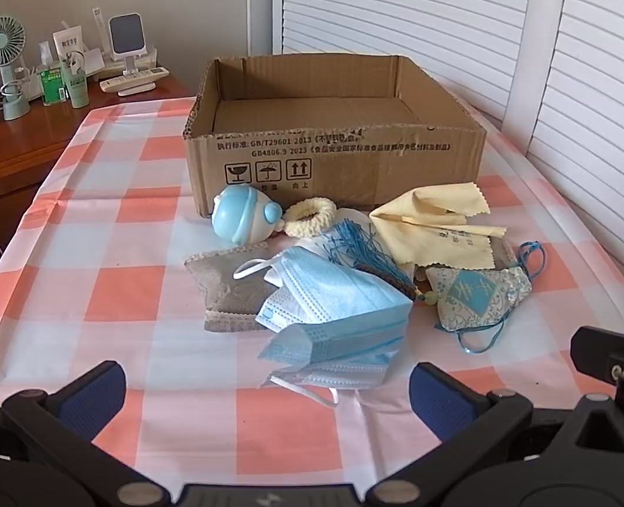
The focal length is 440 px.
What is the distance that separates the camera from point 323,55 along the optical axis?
509 millimetres

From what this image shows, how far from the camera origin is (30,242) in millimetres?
322

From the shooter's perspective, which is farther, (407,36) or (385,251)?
(407,36)

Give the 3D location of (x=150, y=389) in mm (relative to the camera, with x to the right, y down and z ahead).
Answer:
(-94, 80, 235)

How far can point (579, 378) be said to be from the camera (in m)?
0.244

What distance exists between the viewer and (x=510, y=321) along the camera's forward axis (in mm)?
284

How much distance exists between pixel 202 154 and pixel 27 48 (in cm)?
80.5

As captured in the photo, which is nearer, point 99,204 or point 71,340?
point 71,340

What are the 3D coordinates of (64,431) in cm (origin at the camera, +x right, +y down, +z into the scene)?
(-4.6, 3.4, 6.8)

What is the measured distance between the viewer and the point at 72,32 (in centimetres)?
59.8

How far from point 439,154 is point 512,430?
300 millimetres

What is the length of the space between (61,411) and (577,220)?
1.481 feet

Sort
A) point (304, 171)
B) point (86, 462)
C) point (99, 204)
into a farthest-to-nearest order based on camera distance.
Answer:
1. point (99, 204)
2. point (304, 171)
3. point (86, 462)

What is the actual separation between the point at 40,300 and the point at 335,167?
0.820ft

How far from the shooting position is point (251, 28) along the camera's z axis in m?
1.032

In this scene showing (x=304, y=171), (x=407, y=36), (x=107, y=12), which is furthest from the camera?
(x=107, y=12)

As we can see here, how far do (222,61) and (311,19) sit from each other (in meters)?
0.520

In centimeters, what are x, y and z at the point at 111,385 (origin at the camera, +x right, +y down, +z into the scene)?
(-6.1, 4.1, 11.9)

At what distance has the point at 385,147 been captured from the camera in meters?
0.334

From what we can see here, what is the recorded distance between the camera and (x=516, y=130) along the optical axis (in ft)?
1.726

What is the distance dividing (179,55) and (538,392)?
1.067 m

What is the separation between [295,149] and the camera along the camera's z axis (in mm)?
325

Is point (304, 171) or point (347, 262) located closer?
point (347, 262)
